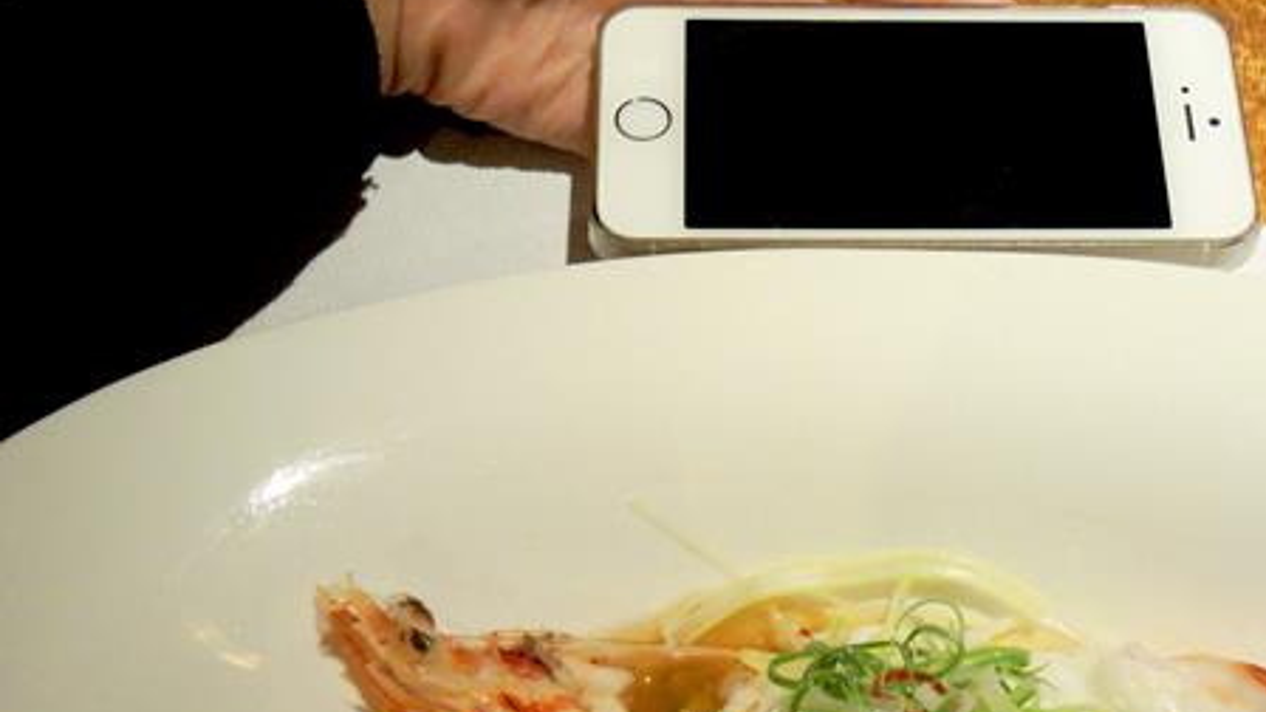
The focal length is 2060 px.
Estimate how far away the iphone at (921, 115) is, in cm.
39.5
